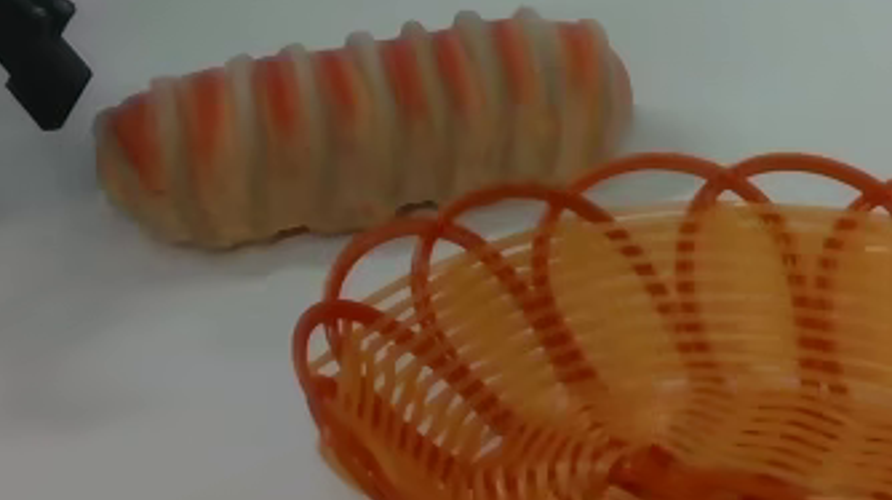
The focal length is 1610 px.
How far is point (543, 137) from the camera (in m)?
0.431
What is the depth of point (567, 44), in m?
0.443
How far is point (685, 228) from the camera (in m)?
0.367
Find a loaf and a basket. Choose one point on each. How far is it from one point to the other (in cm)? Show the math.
Loaf: pixel (257, 148), depth: about 42.4 cm
Basket: pixel (751, 442), depth: about 33.9 cm
Offset in the image plane: about 12.9 cm
Depth offset = 42.4 - 33.9 = 8.5 cm
Straight-line distance = sqrt(offset in the image plane^2 + depth offset^2) = sqrt(12.9^2 + 8.5^2) = 15.4 cm
